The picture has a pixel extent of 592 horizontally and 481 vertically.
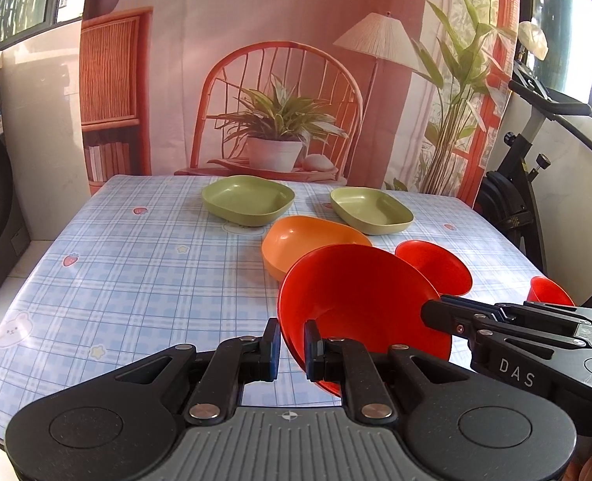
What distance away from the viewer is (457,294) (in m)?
0.350

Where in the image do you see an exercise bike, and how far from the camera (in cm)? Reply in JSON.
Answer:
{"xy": [518, 152], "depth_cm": 78.3}

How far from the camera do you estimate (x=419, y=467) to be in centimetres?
3.9

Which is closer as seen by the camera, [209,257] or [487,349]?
[487,349]

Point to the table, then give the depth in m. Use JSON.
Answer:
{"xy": [139, 273], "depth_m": 0.337}

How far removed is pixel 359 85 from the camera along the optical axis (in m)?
0.653

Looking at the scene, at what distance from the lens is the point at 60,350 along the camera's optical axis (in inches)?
8.49

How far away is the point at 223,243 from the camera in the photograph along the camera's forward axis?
41.7cm

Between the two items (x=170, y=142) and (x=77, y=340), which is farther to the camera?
(x=170, y=142)

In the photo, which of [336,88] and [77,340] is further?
[336,88]

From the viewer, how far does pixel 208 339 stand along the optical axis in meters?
0.277

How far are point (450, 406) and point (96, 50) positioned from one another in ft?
2.744

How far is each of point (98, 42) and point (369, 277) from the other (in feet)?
2.546

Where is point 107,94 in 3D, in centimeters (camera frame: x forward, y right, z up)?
(54.4, -45.8, 36.8)

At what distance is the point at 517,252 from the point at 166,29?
96.6 cm

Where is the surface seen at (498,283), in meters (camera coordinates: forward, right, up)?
(0.432, 0.368, -0.073)

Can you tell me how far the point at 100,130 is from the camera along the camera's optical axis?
59.0 cm

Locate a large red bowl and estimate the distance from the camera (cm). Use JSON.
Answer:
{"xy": [358, 300], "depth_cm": 20.7}

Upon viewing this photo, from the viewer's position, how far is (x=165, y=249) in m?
0.386

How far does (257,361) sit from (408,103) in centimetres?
80.3
